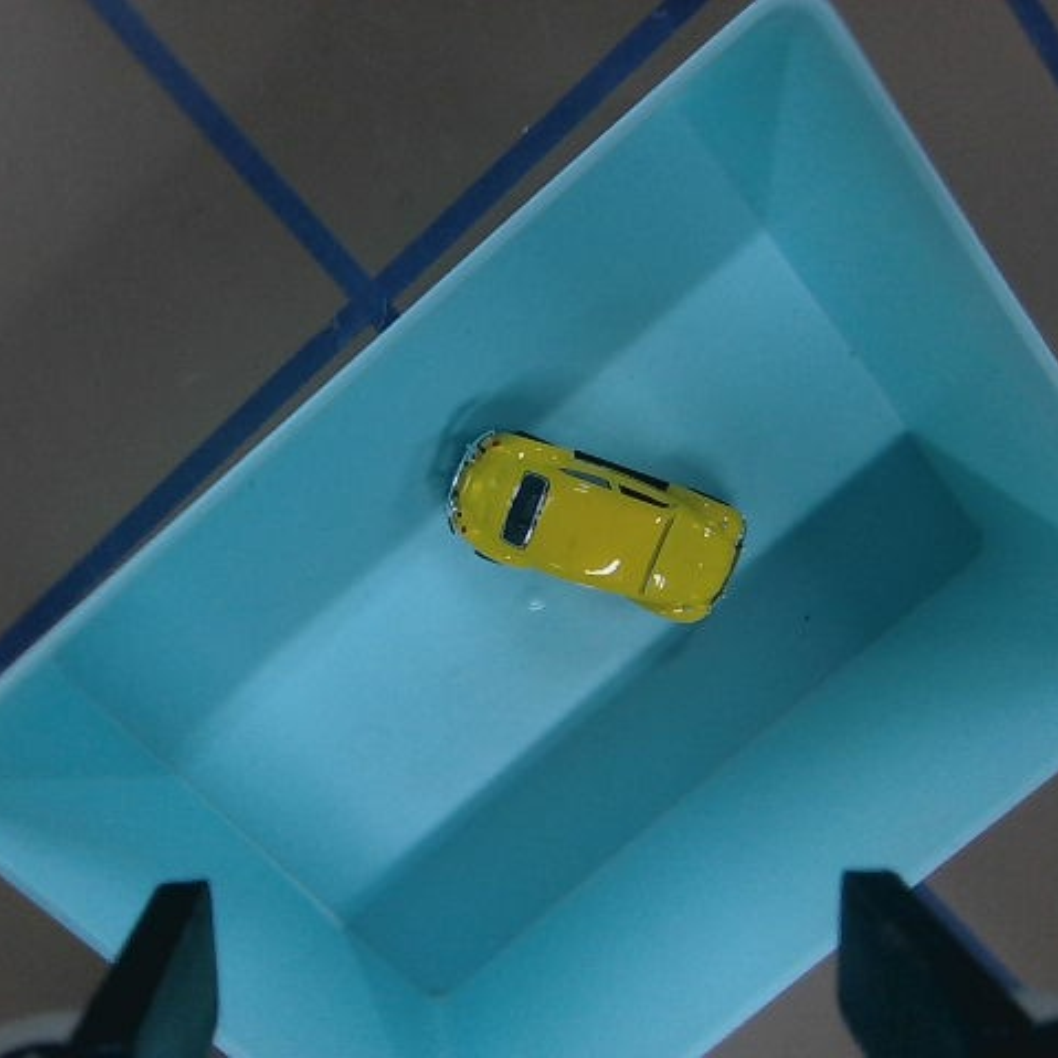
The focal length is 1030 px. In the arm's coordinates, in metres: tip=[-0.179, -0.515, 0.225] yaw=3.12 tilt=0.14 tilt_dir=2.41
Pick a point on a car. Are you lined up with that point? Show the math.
Car: pixel (568, 515)
Spot straight below the gripper: (410, 561)
Error right in the image ≈ 0.052 m
Error up in the image ≈ 0.022 m
Image right, in the arm's axes = (cos(yaw), sin(yaw)) = (cos(3.12), sin(3.12)) = (-1.000, 0.022)
Image up, in the arm's axes = (-sin(yaw), cos(yaw)) = (-0.022, -1.000)
Move = error right × image right + error up × image up = 0.052 × (-1.000, 0.022) + 0.022 × (-0.022, -1.000) = (-0.052, -0.021) m
New position = tip + move = (-0.179, -0.515) + (-0.052, -0.021) = (-0.231, -0.536) m
Distance to move = √((-0.052)² + (-0.021)²) = 0.056 m
Lined up (within 0.02 m)? 0.056 ≥ 0.02, so no
